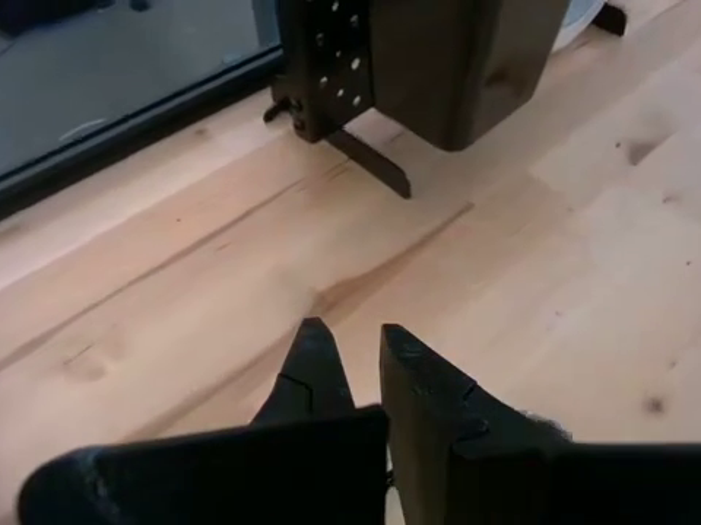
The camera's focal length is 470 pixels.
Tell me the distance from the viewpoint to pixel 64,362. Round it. 24 centimetres.
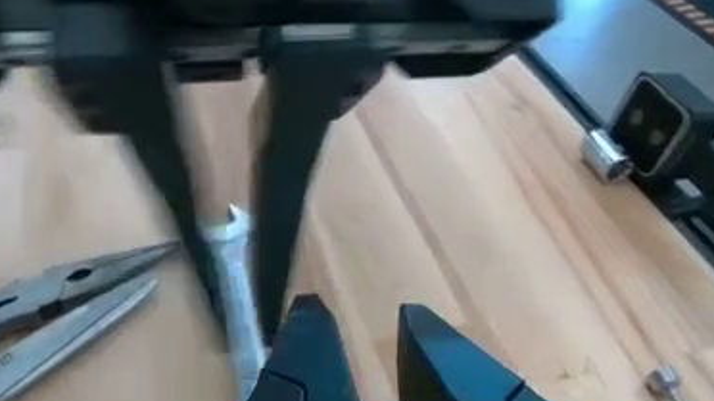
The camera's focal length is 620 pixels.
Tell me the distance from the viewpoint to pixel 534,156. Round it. 36 centimetres.
